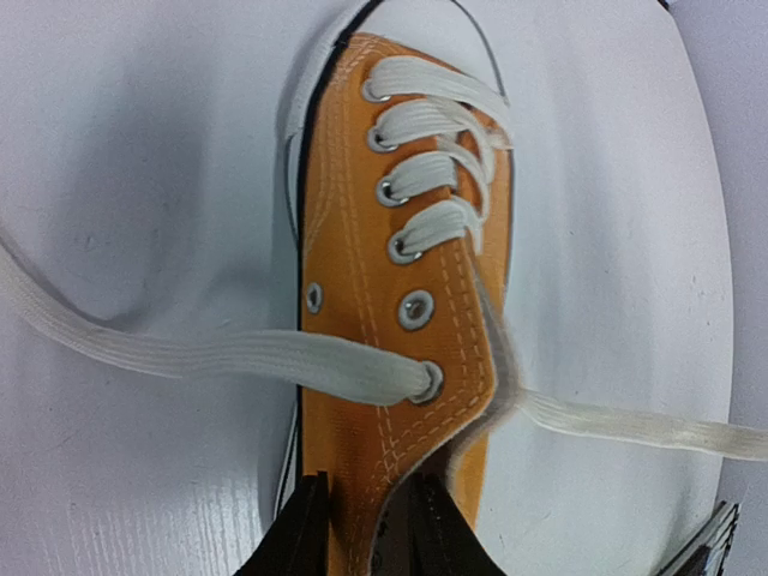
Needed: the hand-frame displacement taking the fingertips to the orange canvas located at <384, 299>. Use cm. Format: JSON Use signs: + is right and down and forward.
{"right_cm": 0.2, "down_cm": -4.3, "forward_cm": 2.0}
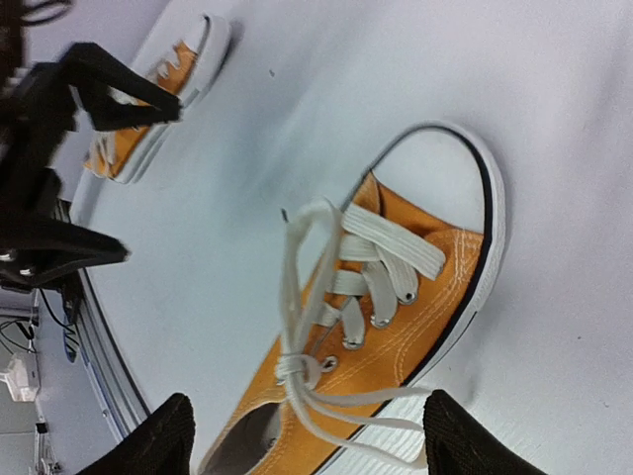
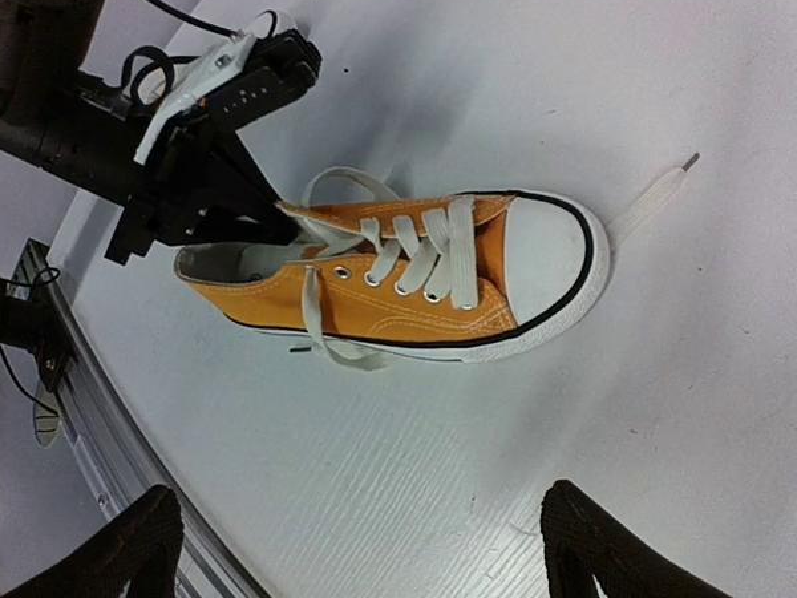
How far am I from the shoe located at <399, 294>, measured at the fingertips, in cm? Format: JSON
{"value_cm": 14.0}
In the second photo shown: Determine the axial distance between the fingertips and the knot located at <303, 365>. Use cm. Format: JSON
{"value_cm": 4.1}
